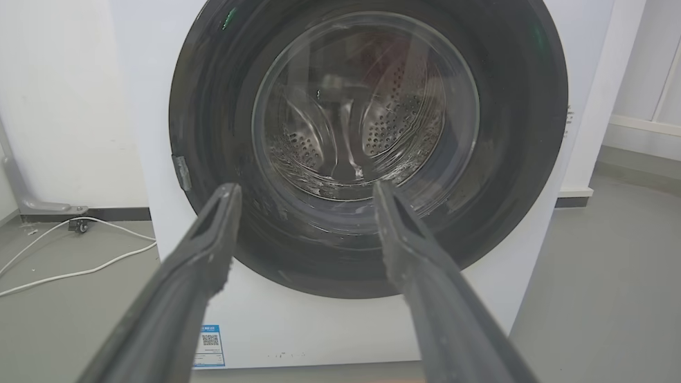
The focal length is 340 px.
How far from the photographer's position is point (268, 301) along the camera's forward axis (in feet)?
1.865

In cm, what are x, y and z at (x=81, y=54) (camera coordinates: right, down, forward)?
(-72.3, -38.1, 86.2)

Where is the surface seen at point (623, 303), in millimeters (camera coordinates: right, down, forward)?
(696, 275, 877)

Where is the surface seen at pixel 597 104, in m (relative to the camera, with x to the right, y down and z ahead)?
(0.832, -0.284, 1.128)

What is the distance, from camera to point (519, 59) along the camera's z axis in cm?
40.1

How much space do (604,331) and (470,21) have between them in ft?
2.601

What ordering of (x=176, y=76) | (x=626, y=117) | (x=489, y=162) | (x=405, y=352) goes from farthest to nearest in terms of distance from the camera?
(x=626, y=117) → (x=405, y=352) → (x=489, y=162) → (x=176, y=76)

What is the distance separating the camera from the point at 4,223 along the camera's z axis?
98.0cm

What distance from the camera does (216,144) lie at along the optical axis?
0.416m

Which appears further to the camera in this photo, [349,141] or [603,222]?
[603,222]

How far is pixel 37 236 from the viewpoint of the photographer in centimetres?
102.5

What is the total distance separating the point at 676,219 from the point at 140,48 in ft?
5.447

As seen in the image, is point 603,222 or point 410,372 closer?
point 410,372

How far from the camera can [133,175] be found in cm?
105.0

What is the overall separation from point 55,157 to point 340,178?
3.325 feet

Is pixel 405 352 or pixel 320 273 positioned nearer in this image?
pixel 320 273

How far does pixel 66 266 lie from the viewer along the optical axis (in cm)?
91.2

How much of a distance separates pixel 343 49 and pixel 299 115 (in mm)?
108

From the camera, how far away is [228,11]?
1.132ft

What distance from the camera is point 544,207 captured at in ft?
1.779

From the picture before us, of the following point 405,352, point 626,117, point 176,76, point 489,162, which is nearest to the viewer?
point 176,76

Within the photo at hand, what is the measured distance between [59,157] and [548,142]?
1283mm

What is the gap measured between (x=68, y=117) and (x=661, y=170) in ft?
7.442
